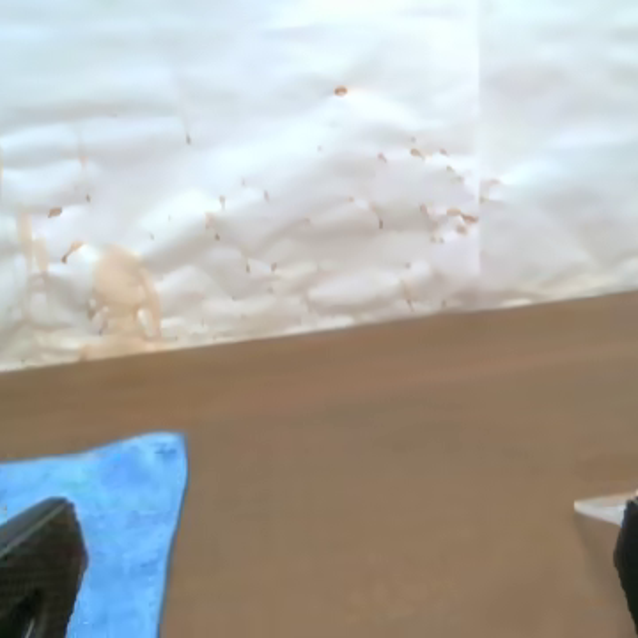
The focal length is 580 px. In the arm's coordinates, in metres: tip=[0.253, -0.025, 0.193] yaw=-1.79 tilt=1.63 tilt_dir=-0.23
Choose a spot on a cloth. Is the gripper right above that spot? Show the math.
Cloth: at (121, 479)
Going straight down, the gripper lands: below the image
Error right in the image ≈ -0.179 m
Error up in the image ≈ 0.249 m
Image right, in the arm's axes = (cos(yaw), sin(yaw)) = (cos(-1.79), sin(-1.79)) = (-0.217, -0.976)
Image up, in the arm's axes = (-sin(yaw), cos(yaw)) = (0.976, -0.217)
Move = error right × image right + error up × image up = -0.179 × (-0.217, -0.976) + 0.249 × (0.976, -0.217) = (0.282, 0.121) m
New position = tip + move = (0.253, -0.025) + (0.282, 0.121) = (0.535, 0.096) m
Length of the move = √(0.282² + 0.121²) = 0.307 m
Lined up (within 0.02 m)? 0.307 ≥ 0.02, so no
